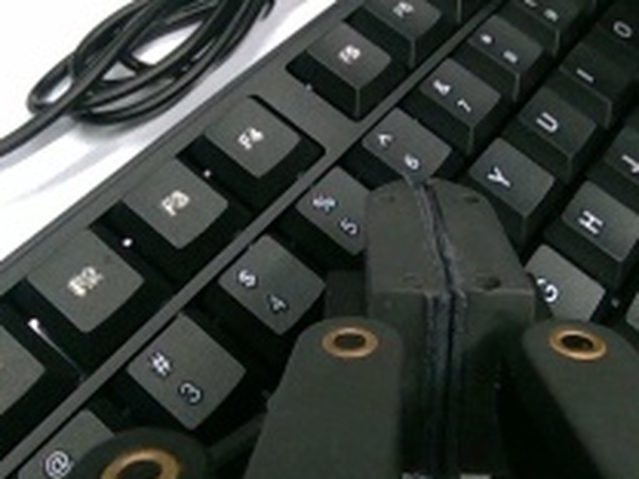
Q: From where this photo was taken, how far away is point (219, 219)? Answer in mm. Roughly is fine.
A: 116 millimetres.
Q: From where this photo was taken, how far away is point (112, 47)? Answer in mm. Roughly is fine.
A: 143 millimetres.
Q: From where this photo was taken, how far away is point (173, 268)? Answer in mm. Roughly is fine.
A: 114 millimetres.
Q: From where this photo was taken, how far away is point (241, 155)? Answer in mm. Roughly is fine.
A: 122 millimetres.
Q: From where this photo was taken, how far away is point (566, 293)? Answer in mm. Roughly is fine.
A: 118 millimetres.
